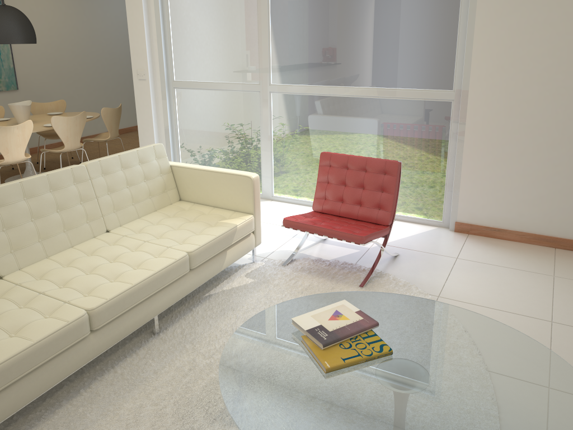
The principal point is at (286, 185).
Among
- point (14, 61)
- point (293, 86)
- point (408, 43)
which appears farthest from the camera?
point (14, 61)

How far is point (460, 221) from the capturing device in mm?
4530

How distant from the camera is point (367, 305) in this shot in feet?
8.40

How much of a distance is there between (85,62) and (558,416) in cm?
871

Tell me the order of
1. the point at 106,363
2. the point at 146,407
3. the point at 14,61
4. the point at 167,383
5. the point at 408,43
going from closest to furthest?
the point at 146,407, the point at 167,383, the point at 106,363, the point at 408,43, the point at 14,61

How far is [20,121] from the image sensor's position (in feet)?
20.5

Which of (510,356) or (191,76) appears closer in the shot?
(510,356)

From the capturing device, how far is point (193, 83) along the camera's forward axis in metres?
5.63

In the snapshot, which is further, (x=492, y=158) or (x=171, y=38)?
(x=171, y=38)

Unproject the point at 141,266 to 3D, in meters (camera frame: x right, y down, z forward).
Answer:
(-0.87, 0.48, 2.98)

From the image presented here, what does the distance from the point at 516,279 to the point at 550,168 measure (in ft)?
3.40

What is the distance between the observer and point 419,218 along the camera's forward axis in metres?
4.77

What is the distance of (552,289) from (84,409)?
3.10 m

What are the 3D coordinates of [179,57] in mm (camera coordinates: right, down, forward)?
(-1214, -1455, 5643)

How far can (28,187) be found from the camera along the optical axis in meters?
3.03

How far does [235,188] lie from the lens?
12.5ft

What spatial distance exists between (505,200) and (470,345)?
2.41 metres

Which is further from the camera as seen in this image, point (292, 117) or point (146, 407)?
point (292, 117)

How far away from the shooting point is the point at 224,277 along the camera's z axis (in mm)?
3738

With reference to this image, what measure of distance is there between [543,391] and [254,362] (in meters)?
1.15

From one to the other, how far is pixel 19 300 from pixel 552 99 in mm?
3966

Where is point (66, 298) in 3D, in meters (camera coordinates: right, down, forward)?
(-1.15, 0.59, 2.60)

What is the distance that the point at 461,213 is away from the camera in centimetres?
451
